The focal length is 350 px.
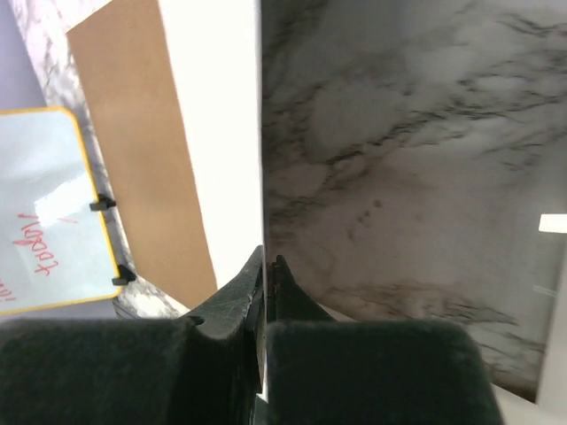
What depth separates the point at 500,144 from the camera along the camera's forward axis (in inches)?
6.60

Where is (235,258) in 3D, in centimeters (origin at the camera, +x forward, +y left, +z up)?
(37.8, 5.5, -4.8)

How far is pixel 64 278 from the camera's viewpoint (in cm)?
62.7

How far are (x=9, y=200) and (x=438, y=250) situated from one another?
25.86 inches

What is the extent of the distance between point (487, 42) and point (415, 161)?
67 millimetres

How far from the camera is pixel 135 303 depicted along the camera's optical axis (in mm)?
723

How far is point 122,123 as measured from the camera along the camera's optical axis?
0.47m

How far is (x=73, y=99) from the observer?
57.9cm

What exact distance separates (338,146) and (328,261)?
0.09 m

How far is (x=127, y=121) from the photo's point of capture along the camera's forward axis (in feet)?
1.49

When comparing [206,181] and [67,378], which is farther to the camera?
[206,181]

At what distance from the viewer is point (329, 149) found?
24.1 cm

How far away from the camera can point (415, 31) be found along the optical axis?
0.18 meters

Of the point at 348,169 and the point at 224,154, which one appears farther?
the point at 224,154

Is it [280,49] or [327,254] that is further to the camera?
[327,254]

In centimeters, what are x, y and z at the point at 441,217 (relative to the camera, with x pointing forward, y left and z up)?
(20.1, -9.0, -0.1)

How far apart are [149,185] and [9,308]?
1.347 ft
